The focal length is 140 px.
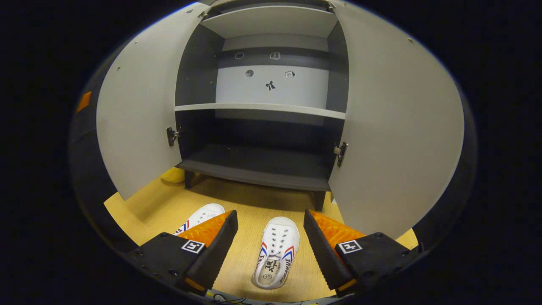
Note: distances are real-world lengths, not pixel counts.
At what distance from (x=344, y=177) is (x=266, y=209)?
241 millimetres

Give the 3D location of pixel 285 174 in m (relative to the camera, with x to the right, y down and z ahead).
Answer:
(0.035, 0.057, 0.354)

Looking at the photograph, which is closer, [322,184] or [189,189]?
[322,184]

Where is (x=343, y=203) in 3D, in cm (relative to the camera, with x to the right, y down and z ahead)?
(13.6, 10.4, 21.9)

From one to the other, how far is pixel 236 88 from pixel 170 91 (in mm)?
303

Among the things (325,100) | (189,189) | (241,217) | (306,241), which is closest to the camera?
(306,241)

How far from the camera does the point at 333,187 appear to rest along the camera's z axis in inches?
11.06

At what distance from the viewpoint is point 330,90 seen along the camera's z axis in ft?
1.396

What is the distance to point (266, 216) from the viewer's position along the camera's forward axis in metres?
0.341

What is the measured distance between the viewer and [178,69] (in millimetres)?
252

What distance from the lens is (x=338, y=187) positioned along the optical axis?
0.842ft

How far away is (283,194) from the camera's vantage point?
0.440 meters

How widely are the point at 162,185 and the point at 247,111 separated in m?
0.495

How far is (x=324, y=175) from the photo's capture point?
355 millimetres

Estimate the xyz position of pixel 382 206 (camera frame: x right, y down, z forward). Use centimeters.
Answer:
(13.6, 7.2, 11.5)

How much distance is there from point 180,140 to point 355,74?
499mm

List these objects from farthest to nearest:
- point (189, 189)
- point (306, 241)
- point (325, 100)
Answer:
point (325, 100), point (189, 189), point (306, 241)

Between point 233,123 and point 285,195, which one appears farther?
point 233,123

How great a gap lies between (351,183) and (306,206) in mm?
223

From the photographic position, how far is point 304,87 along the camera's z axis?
475 millimetres

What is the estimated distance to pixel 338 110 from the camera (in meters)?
0.347

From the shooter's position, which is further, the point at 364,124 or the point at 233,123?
the point at 233,123

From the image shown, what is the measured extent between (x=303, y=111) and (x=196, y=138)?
1.279ft
